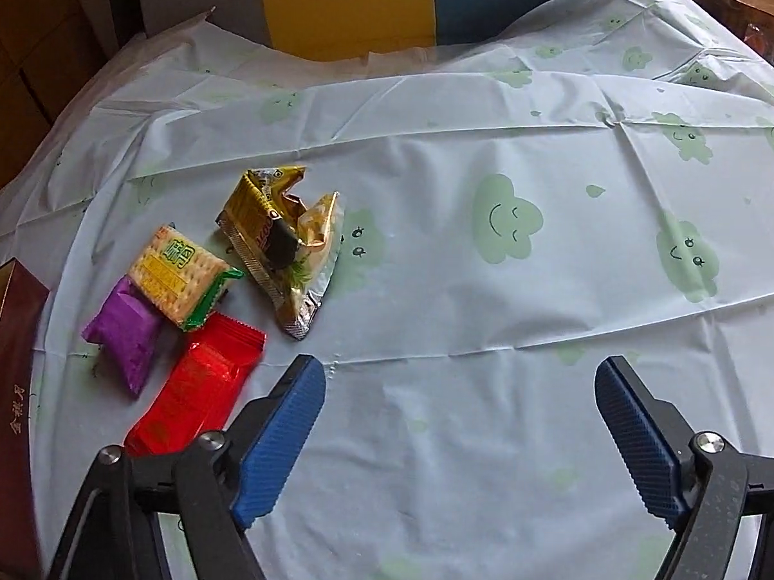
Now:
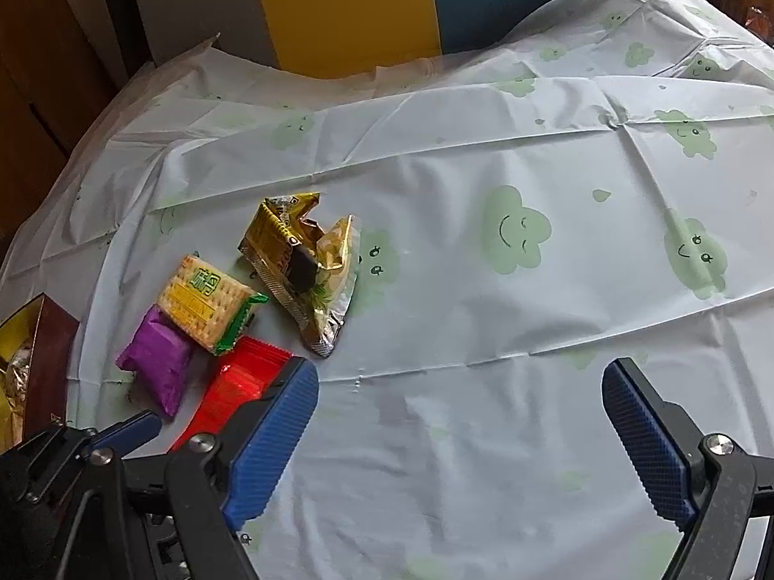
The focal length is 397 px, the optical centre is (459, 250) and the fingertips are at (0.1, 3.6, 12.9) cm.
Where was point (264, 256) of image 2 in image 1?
[242, 231]
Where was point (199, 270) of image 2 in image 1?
[173, 241]
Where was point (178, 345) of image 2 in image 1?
[147, 319]
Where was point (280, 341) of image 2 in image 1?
[253, 319]
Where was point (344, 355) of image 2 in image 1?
[320, 339]
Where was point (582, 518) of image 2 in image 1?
[567, 521]
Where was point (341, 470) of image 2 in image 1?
[312, 461]
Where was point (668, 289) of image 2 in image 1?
[659, 289]
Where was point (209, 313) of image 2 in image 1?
[181, 286]
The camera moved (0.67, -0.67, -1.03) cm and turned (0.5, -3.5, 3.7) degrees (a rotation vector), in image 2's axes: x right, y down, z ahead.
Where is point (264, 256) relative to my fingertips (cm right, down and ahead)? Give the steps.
Match in image 1: (242, 231)
Lens distortion: too large to triangulate
Depth ≈ 24.9 cm
Right of the camera ≈ -13.3 cm
Down from the camera ≈ 0.4 cm
From the fingertips = (right, down, depth) − fingertips = (-13.3, 0.4, 24.9) − (0.1, 3.6, 12.9) = (-13.4, -3.2, 12.0) cm
Would closing now pinch that exact spot? no
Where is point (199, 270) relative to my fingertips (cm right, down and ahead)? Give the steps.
Match in image 1: (173, 241)
Lens distortion: too large to triangulate
Depth ≈ 24.1 cm
Right of the camera ≈ -18.8 cm
Down from the camera ≈ 1.4 cm
From the fingertips = (right, down, depth) − fingertips = (-18.8, 1.4, 24.1) − (0.1, 3.6, 12.9) = (-18.9, -2.2, 11.2) cm
Would closing now pinch that exact spot? no
